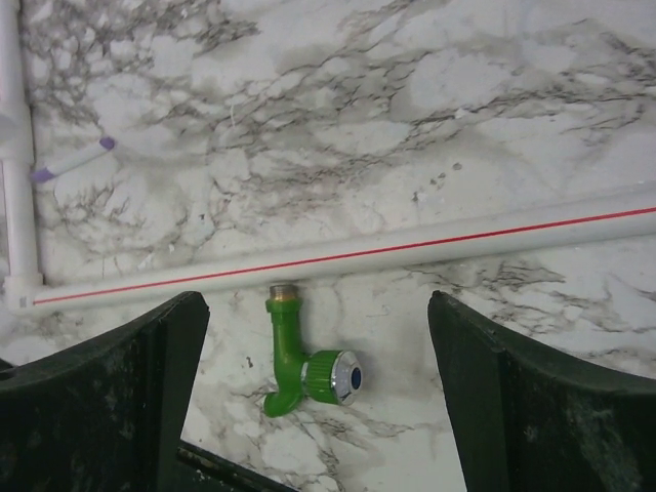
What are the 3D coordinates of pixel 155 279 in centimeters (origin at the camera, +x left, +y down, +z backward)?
(15.5, 2.7, -35.2)

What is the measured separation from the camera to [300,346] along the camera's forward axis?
318 mm

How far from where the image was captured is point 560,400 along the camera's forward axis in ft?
0.208

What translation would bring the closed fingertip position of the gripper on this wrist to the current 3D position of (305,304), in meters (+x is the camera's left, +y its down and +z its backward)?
(0.014, 0.026, -0.175)

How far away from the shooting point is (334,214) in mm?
315

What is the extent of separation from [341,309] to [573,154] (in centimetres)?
19.0

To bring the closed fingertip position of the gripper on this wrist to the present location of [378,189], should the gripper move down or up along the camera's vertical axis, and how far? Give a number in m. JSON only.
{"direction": "up", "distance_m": 0.064}

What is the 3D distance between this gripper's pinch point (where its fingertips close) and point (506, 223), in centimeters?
15.4

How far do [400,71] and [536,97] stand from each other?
9.6cm

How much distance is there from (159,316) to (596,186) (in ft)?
0.845

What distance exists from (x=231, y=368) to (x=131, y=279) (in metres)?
0.123

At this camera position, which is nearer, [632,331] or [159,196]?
[632,331]

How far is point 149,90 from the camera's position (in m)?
0.391

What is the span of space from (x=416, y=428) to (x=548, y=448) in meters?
0.243

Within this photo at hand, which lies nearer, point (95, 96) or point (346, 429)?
point (346, 429)

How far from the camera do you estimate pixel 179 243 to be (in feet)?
1.229

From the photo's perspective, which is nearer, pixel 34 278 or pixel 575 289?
pixel 575 289

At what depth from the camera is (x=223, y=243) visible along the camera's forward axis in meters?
0.355

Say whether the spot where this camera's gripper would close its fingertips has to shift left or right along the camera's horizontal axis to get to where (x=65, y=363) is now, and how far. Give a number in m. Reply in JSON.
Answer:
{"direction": "left", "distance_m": 0.049}

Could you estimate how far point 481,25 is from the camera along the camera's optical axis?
0.896 feet

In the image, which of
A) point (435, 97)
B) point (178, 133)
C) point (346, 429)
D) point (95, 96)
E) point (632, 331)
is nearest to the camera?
point (632, 331)

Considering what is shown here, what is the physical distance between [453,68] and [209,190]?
0.736 ft

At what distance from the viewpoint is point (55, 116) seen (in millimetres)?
446

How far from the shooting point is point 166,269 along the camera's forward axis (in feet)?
1.250

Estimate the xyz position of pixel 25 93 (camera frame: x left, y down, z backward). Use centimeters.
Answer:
(36.2, -18.3, -46.9)

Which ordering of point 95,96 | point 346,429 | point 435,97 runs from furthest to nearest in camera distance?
point 95,96 → point 346,429 → point 435,97

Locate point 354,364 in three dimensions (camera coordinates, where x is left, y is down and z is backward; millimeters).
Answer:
(-16, 82, -284)
